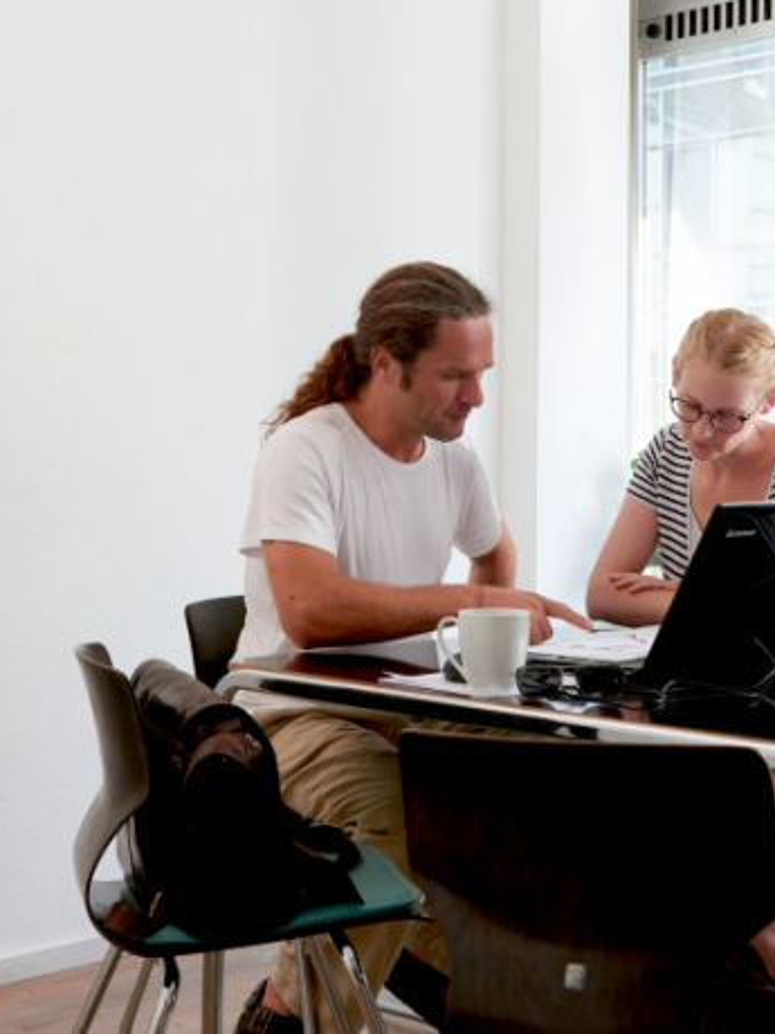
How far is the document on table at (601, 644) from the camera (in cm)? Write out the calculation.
Edge pixels: (530, 647), (650, 649)
True span ≈ 17.5 cm
Apparent span = √((650 - 530)² + (649 - 647)²) = 120 px
Focal length ≈ 1530 px
Depth = focal length × true span / apparent span = 1530 × 17.5 / 120 = 223.1 cm
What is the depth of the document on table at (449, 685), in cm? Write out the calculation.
Edge pixels: (387, 675), (519, 694)
True span ≈ 17.8 cm
Apparent span = √((519 - 387)² + (694 - 675)²) = 133 px
Depth = focal length × true span / apparent span = 1530 × 17.8 / 133 = 204.8 cm
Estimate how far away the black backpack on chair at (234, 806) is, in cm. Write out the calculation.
Edge pixels: (192, 676), (193, 935)
True span ≈ 31.1 cm
Apparent span = √((193 - 192)² + (935 - 676)²) = 259 px
Depth = focal length × true span / apparent span = 1530 × 31.1 / 259 = 183.7 cm
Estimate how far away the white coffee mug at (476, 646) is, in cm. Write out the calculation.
Edge pixels: (435, 643), (529, 644)
True span ≈ 12.2 cm
Apparent span = √((529 - 435)² + (644 - 643)²) = 94 px
Depth = focal length × true span / apparent span = 1530 × 12.2 / 94 = 198.6 cm
